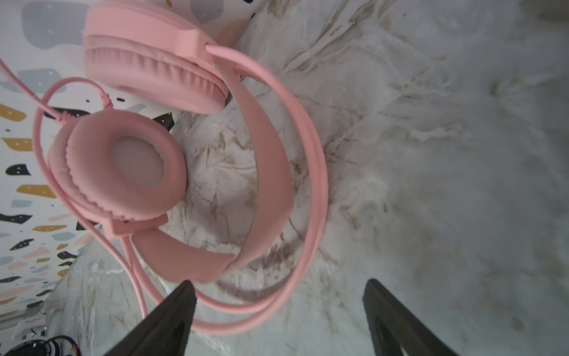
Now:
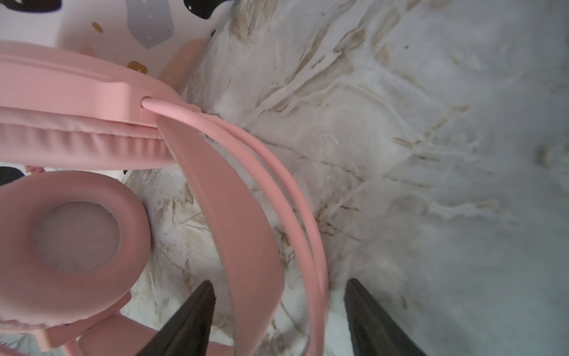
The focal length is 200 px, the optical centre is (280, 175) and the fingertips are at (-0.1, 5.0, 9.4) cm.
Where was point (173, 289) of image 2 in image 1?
[201, 219]
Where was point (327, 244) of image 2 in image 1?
[330, 169]
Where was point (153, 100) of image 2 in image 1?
[212, 46]
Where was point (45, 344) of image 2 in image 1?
[111, 232]
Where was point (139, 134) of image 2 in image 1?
[198, 73]
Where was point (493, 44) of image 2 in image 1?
[468, 10]
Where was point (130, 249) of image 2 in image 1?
[173, 179]
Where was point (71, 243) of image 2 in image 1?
[133, 164]
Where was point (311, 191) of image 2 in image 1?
[321, 130]
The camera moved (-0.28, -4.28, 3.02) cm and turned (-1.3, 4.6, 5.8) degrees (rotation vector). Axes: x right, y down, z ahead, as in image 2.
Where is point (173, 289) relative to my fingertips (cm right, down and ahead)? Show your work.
In image 1: (201, 219)
Lens distortion: small
Without the rotation = (201, 219) rotated by (1.3, -4.6, -5.8) degrees = (187, 225)
Shift in y = 225 - 289 = -64 px
Pixels from centre = 225 - 175 = 50 px
Depth = (focal length * move down - pixels from centre * move ahead) / shift = (200 * (-4.28) - 50 * 3.02) / (-64) = (-856 - 151) / (-64) = -1007 / (-64) = 15.7 cm
Right of the camera ~ -8.3 cm
Down from the camera ~ 8.3 cm
From the fingertips = (right, down, depth) - fingertips = (-8.3, 8.3, 15.7) - (-0.1, 5.0, 9.4) = (-8.2, 3.3, 6.3) cm
Is that point where the fingertips would close? no
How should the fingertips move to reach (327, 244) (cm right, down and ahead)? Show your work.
In image 1: (330, 169)
Lens distortion: small
Without the rotation = (330, 169) rotated by (1.3, -4.6, -5.8) degrees = (312, 160)
Shift in y = 160 - 244 = -84 px
Pixels from centre = 160 - 175 = -15 px
Depth = (focal length * move down - pixels from centre * move ahead) / shift = (200 * (-4.28) - (-15) * 3.02) / (-84) = (-856 - (-45.3)) / (-84) = -810.7 / (-84) = 9.7 cm
Right of the camera ~ 2.3 cm
Down from the camera ~ 3.1 cm
From the fingertips = (right, down, depth) - fingertips = (2.3, 3.1, 9.7) - (-0.1, 5.0, 9.4) = (2.4, -1.9, 0.3) cm
Is that point where the fingertips would close? maybe
